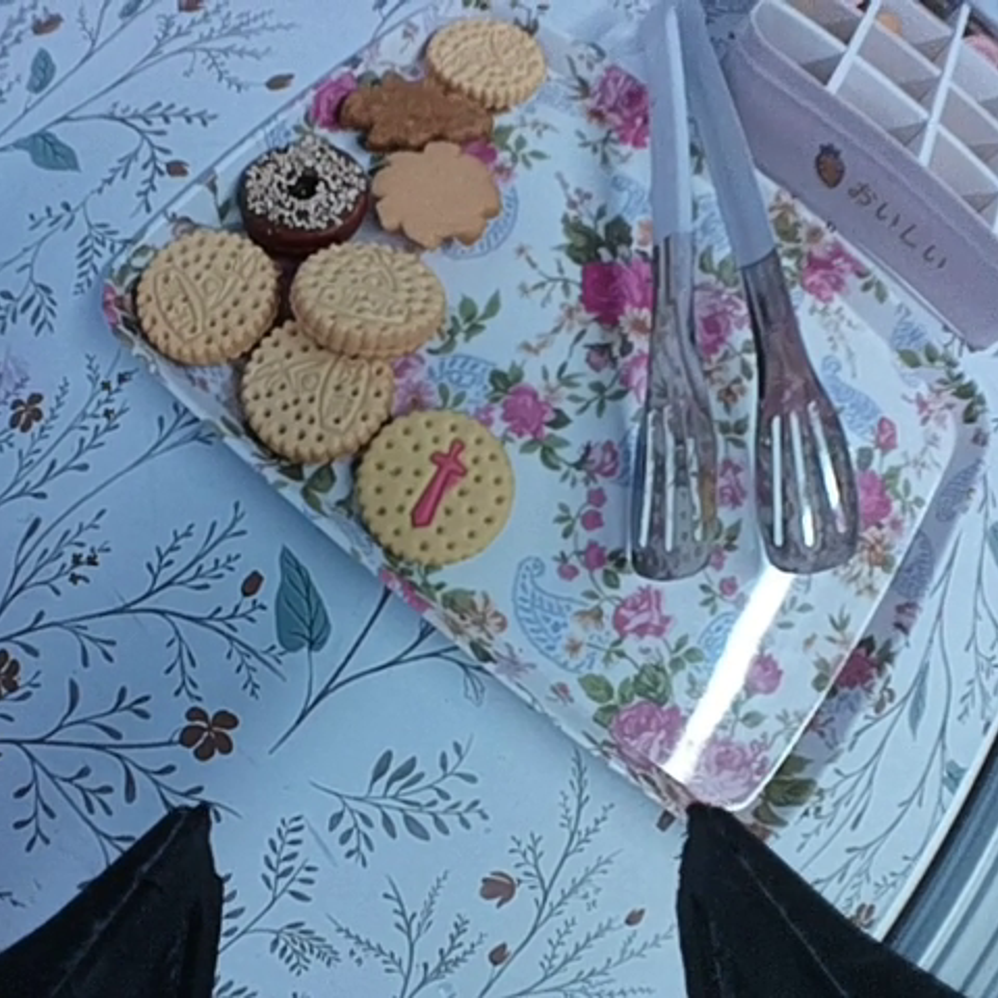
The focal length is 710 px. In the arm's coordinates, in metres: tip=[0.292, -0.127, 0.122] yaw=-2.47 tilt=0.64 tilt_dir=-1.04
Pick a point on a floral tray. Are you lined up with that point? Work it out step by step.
Floral tray: at (691, 680)
Going straight down, the gripper lands at: (412, 730)
Offset right in the image ≈ 0.091 m
Offset up in the image ≈ 0.012 m
Image right, in the arm's axes = (cos(yaw), sin(yaw)) = (cos(-2.47), sin(-2.47)) = (-0.783, -0.622)
Image up, in the arm's axes = (-sin(yaw), cos(yaw)) = (0.622, -0.783)
Move = offset right × image right + offset up × image up = 0.091 × (-0.783, -0.622) + 0.012 × (0.622, -0.783) = (-0.064, -0.066) m
Goal = tip + move = (0.292, -0.127) + (-0.064, -0.066) = (0.228, -0.193) m
Distance to move = √((-0.064)² + (-0.066)²) = 0.092 m
Lined up (within 0.02 m)? 0.092 ≥ 0.02, so no
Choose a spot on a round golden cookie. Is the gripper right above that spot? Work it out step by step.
Round golden cookie: at (206, 296)
Going straight down, the gripper lands at: (412, 730)
Offset right in the image ≈ -0.068 m
Offset up in the image ≈ 0.136 m
Image right, in the arm's axes = (cos(yaw), sin(yaw)) = (cos(-2.47), sin(-2.47)) = (-0.783, -0.622)
Image up, in the arm's axes = (-sin(yaw), cos(yaw)) = (0.622, -0.783)
Move = offset right × image right + offset up × image up = -0.068 × (-0.783, -0.622) + 0.136 × (0.622, -0.783) = (0.138, -0.064) m
Goal = tip + move = (0.292, -0.127) + (0.138, -0.064) = (0.430, -0.191) m
Distance to move = √(0.138² + (-0.064)²) = 0.152 m
Lined up (within 0.02 m)? 0.152 ≥ 0.02, so no
